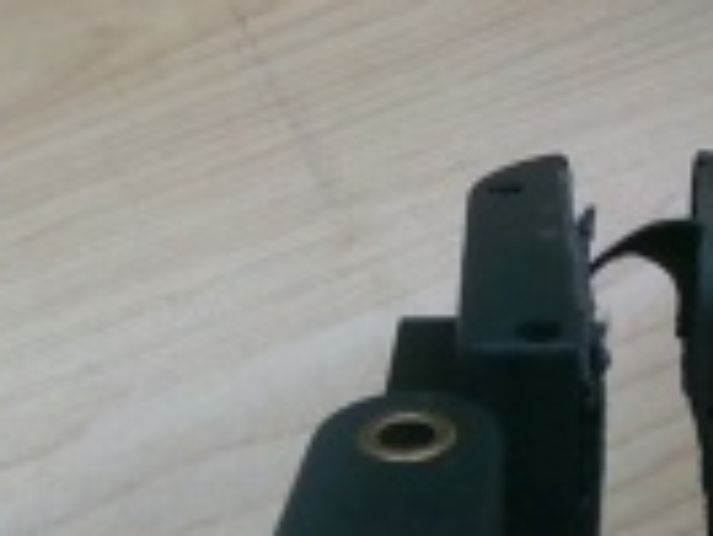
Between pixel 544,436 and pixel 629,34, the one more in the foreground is pixel 544,436.
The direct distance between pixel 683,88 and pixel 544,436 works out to 0.211 metres.
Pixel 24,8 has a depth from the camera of 0.294 metres.
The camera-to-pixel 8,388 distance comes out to 0.244 metres.
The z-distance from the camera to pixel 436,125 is 0.273 metres.
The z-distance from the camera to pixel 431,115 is 0.274 metres.
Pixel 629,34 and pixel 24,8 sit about 0.146 metres from each other.
